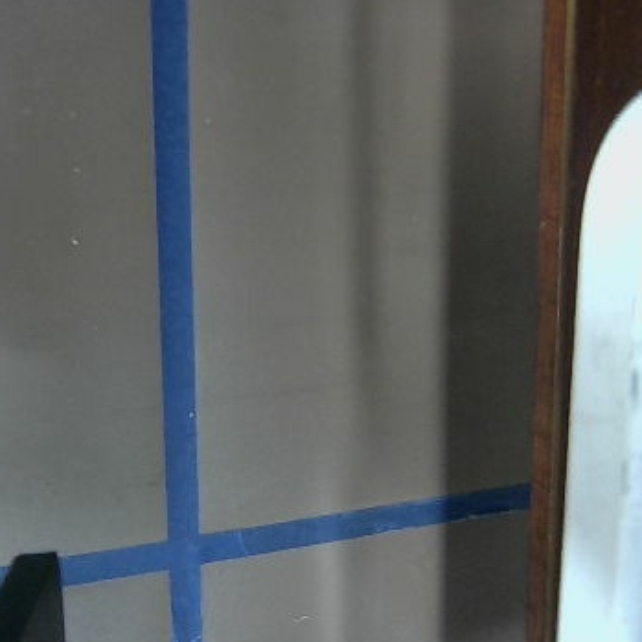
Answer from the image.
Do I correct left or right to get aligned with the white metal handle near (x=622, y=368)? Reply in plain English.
I'd say right.
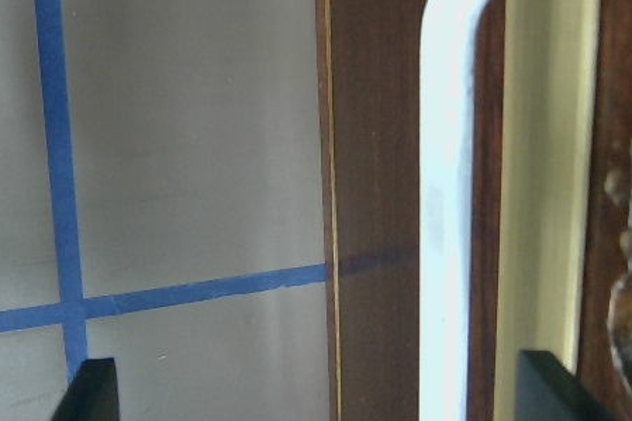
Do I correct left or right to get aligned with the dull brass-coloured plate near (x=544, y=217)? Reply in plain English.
I'd say right.
